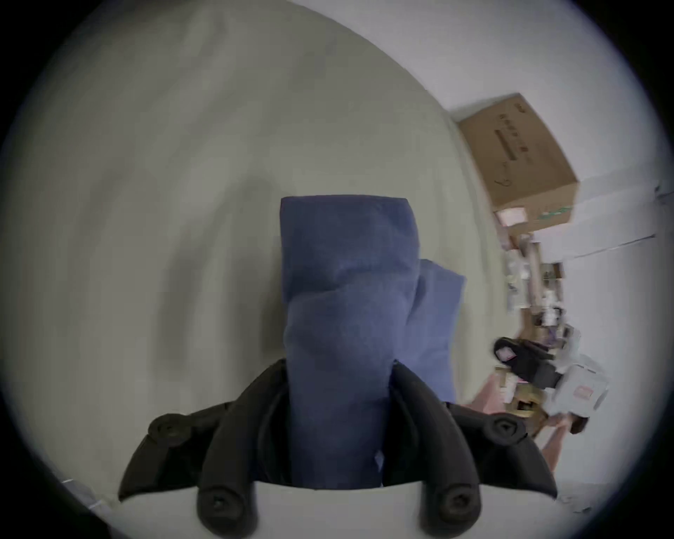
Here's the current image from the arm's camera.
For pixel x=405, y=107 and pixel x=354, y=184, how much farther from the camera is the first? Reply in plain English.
The range offset of pixel x=405, y=107 beyond pixel x=354, y=184 is 15.0 cm.

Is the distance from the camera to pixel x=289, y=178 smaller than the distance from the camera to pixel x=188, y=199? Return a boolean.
false

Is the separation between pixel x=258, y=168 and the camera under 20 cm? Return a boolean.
true

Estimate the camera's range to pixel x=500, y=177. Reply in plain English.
Measured from the camera, pixel x=500, y=177 is 67.5 cm away.

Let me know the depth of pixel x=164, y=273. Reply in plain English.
The depth at pixel x=164, y=273 is 7.9 cm.

